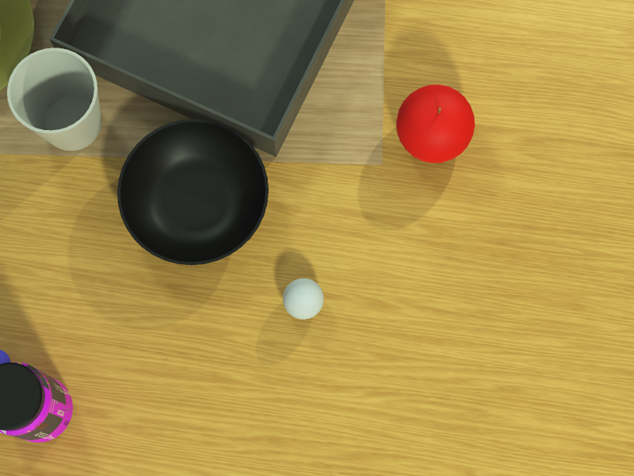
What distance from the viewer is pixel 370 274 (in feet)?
4.020

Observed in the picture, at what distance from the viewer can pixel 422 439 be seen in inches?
46.81

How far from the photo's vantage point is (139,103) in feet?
4.150

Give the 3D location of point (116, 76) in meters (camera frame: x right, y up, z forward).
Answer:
(-0.201, 0.162, 1.240)

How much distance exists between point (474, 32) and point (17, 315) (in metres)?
0.545

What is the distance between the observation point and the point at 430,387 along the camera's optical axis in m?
1.200

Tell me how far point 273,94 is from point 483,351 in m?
0.336

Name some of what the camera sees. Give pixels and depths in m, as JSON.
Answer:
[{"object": "jar", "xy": [32, 403], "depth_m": 1.066}, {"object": "cup", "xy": [56, 97], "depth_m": 1.256}]

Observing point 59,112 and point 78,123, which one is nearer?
point 78,123

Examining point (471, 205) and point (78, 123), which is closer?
point (78, 123)

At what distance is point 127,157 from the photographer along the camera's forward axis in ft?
3.967

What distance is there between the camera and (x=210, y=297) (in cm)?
122.0

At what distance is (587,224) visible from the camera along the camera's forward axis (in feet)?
4.058

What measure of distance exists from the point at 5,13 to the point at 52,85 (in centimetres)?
10.9

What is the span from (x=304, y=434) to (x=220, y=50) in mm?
401

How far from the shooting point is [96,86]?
1.166m

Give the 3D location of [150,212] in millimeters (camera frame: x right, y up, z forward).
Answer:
(-166, 26, 1229)
